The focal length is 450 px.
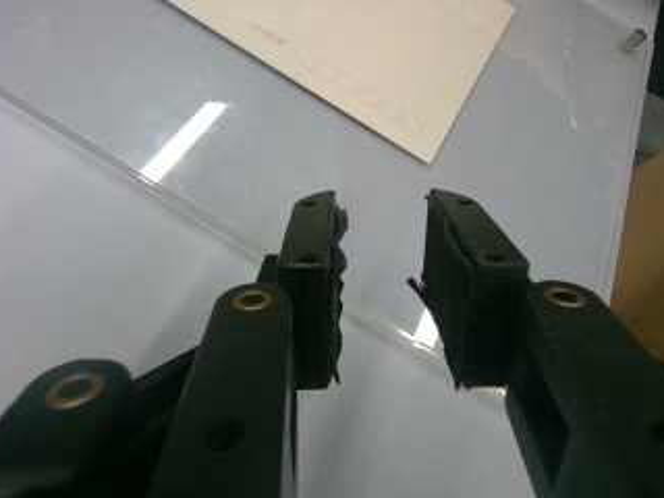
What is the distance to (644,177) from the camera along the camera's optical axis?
0.789 feet

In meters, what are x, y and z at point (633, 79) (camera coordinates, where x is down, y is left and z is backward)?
(-0.096, -0.172, -0.247)

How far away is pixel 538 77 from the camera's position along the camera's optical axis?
8.94 inches

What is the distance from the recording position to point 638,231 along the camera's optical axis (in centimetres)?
22.5

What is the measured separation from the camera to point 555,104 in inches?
8.69

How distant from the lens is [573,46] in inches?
9.66

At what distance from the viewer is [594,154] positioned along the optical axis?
0.213 metres

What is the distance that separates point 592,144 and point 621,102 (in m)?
0.043

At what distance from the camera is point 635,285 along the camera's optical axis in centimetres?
21.6

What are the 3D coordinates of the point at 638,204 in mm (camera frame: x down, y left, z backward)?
(-24, -163, -231)

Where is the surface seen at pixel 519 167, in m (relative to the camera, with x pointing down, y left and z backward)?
(-0.037, -0.085, -0.200)

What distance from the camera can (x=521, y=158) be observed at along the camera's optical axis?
203 mm

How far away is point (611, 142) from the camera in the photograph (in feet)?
0.718
